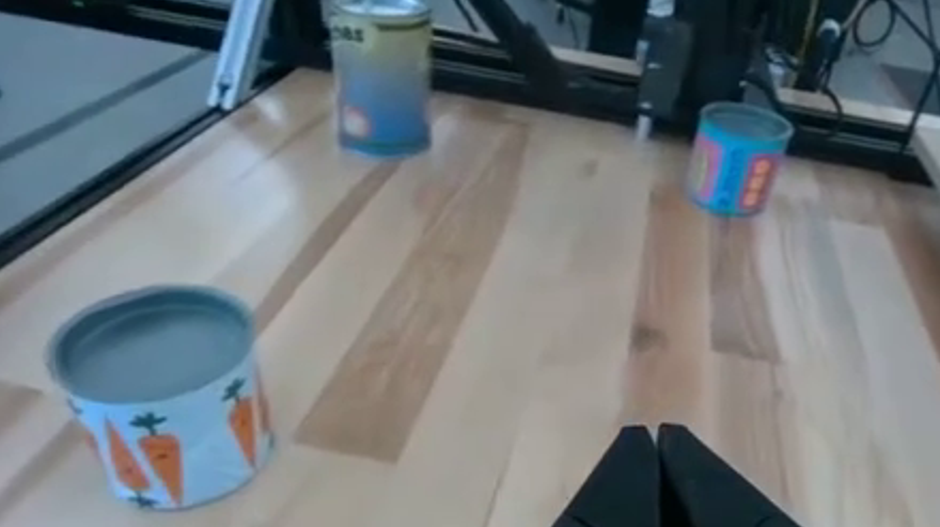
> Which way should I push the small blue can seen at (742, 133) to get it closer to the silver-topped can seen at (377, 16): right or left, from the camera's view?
left
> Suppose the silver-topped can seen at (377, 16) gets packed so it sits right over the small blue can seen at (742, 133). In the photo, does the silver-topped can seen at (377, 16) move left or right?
right
